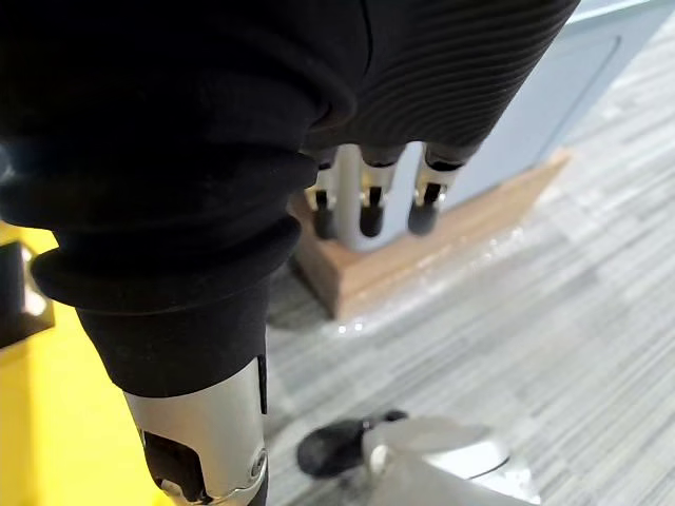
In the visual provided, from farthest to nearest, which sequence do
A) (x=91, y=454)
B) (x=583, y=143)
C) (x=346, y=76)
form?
(x=583, y=143) > (x=91, y=454) > (x=346, y=76)

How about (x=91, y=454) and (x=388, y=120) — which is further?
(x=91, y=454)

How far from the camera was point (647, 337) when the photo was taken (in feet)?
1.991

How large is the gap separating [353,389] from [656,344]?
594 millimetres

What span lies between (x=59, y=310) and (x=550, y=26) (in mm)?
460

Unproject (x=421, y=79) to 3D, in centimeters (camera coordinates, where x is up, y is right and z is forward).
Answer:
(4.2, 2.1, 7.1)

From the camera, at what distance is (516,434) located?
51.7 cm

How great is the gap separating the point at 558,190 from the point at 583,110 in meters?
0.359

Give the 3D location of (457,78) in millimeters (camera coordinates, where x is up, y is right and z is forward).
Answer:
(42, 28, 71)

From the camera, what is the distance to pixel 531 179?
56.0 cm

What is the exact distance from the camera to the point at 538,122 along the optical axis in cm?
41.8

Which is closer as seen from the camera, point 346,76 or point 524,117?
point 346,76

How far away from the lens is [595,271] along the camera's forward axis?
0.669 meters

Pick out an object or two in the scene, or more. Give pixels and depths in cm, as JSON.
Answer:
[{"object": "floor", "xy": [547, 315], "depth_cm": 61.8}]

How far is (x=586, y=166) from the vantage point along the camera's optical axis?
0.795 metres

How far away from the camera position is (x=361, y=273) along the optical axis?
0.484 m

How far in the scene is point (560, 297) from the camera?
63.7 centimetres

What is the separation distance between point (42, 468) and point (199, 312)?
14.69 inches
